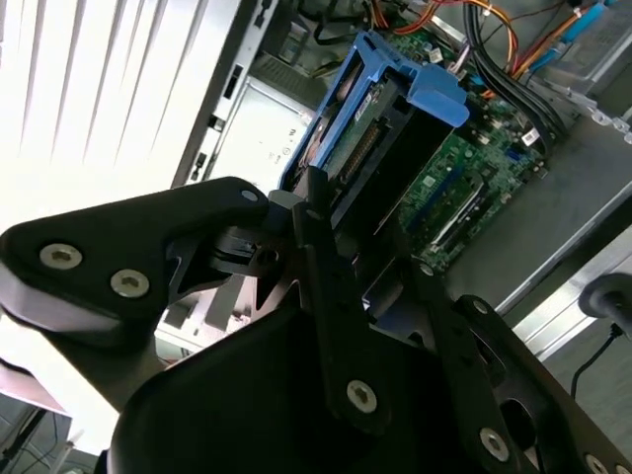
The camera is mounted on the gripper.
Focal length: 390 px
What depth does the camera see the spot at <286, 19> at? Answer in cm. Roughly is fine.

28 centimeters

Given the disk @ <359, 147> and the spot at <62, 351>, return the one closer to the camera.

The spot at <62, 351>

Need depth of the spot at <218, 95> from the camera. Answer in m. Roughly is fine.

0.30 meters

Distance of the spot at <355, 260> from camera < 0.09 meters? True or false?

False

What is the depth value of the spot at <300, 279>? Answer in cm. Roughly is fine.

9 centimeters

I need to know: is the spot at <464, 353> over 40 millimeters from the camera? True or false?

True

